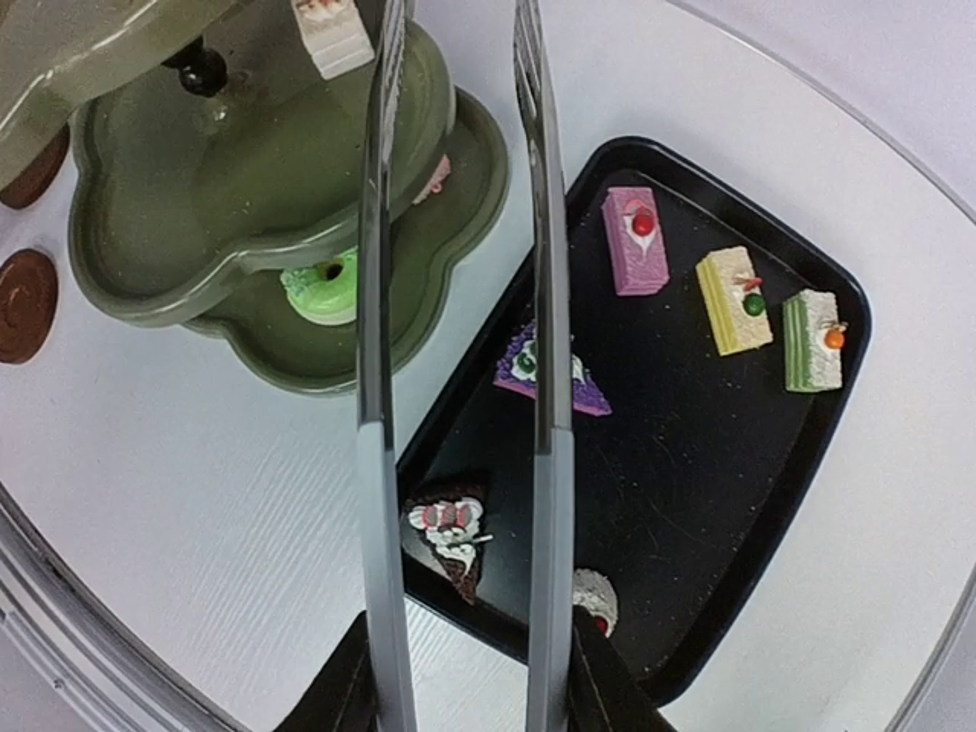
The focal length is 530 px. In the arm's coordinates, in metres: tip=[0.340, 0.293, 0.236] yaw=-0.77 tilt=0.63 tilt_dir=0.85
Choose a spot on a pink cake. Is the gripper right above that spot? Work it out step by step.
Pink cake: pixel (635, 237)
Where the gripper would land: (488, 510)
Gap right in the picture ≈ 0.094 m
Gap up in the picture ≈ 0.164 m
Picture right, in the arm's axes = (cos(yaw), sin(yaw)) = (cos(-0.77), sin(-0.77)) = (0.718, -0.696)
Picture up, in the arm's axes = (-sin(yaw), cos(yaw)) = (0.696, 0.718)
Move = gap right × picture right + gap up × picture up = 0.094 × (0.718, -0.696) + 0.164 × (0.696, 0.718) = (0.182, 0.052) m
Target = tip + move = (0.340, 0.293) + (0.182, 0.052) = (0.522, 0.345) m
Length of the move = √(0.182² + 0.052²) = 0.189 m
Lined up (within 0.02 m)? 0.189 ≥ 0.02, so no
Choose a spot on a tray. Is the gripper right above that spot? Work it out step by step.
Tray: pixel (699, 465)
Where the gripper would land: (488, 510)
Gap right in the picture ≈ 0.140 m
Gap up in the picture ≈ 0.022 m
Picture right, in the arm's axes = (cos(yaw), sin(yaw)) = (cos(-0.77), sin(-0.77)) = (0.718, -0.696)
Picture up, in the arm's axes = (-sin(yaw), cos(yaw)) = (0.696, 0.718)
Move = gap right × picture right + gap up × picture up = 0.140 × (0.718, -0.696) + 0.022 × (0.696, 0.718) = (0.116, -0.082) m
Target = tip + move = (0.340, 0.293) + (0.116, -0.082) = (0.456, 0.211) m
Length of the move = √(0.116² + (-0.082)²) = 0.142 m
Lined up (within 0.02 m)? 0.142 ≥ 0.02, so no
